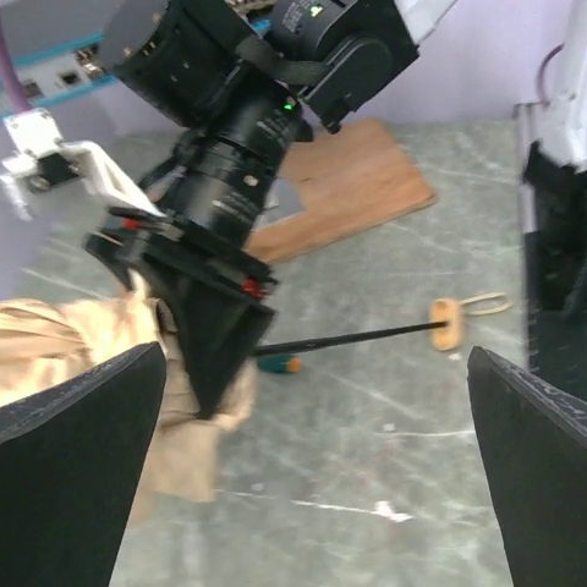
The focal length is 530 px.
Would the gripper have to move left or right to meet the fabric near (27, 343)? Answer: left
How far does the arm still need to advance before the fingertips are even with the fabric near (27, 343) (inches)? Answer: approx. 2.2 in
